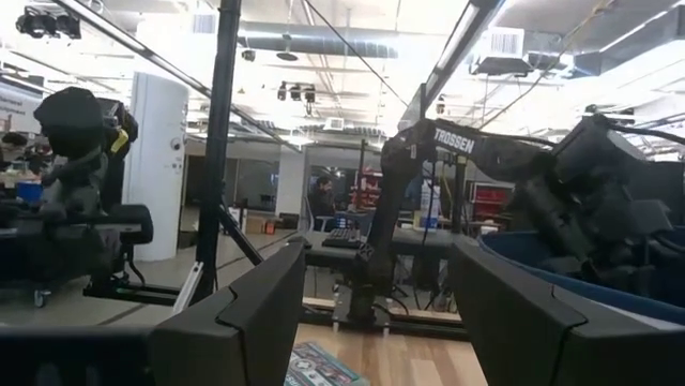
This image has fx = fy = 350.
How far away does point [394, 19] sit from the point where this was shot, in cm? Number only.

343

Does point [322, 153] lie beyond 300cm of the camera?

yes

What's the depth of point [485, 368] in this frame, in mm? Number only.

84

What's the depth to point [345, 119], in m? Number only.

5.17

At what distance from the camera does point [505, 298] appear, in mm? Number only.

74

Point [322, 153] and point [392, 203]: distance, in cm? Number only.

447

